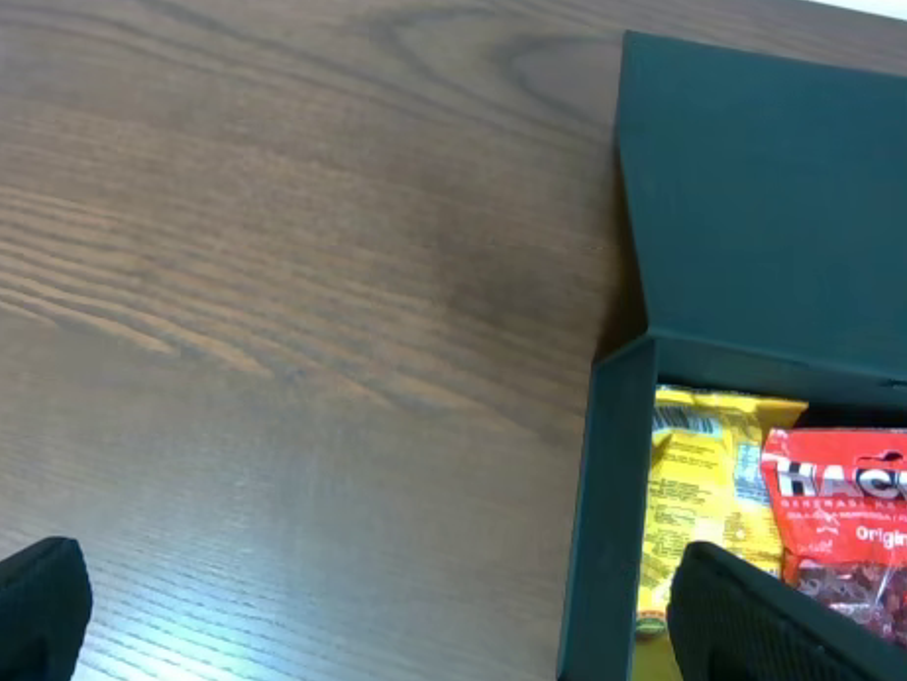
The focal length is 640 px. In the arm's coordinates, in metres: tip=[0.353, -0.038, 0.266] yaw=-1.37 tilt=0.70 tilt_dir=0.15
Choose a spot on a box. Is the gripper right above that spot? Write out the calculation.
Box: at (815, 297)
Going straight down, the gripper lands at: (353, 526)
Offset right in the image ≈ 0.239 m
Offset up in the image ≈ 0.118 m
Image right, in the arm's axes = (cos(yaw), sin(yaw)) = (cos(-1.37), sin(-1.37)) = (0.199, -0.980)
Image up, in the arm's axes = (-sin(yaw), cos(yaw)) = (0.980, 0.199)
Move = offset right · image right + offset up · image up = 0.239 · (0.199, -0.980) + 0.118 · (0.980, 0.199) = (0.163, -0.211) m
New position = tip + move = (0.353, -0.038) + (0.163, -0.211) = (0.516, -0.249) m
Distance to move = √(0.163² + (-0.211)²) = 0.267 m
Lined up (within 0.02 m)? 0.267 ≥ 0.02, so no
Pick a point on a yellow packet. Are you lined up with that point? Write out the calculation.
Yellow packet: at (711, 424)
Going straight down, the gripper lands at: (353, 526)
Offset right in the image ≈ 0.188 m
Offset up in the image ≈ 0.053 m
Image right, in the arm's axes = (cos(yaw), sin(yaw)) = (cos(-1.37), sin(-1.37)) = (0.199, -0.980)
Image up, in the arm's axes = (-sin(yaw), cos(yaw)) = (0.980, 0.199)
Move = offset right · image right + offset up · image up = 0.188 · (0.199, -0.980) + 0.053 · (0.980, 0.199) = (0.089, -0.174) m
New position = tip + move = (0.353, -0.038) + (0.089, -0.174) = (0.442, -0.212) m
Distance to move = √(0.089² + (-0.174)²) = 0.195 m
Lined up (within 0.02 m)? 0.195 ≥ 0.02, so no
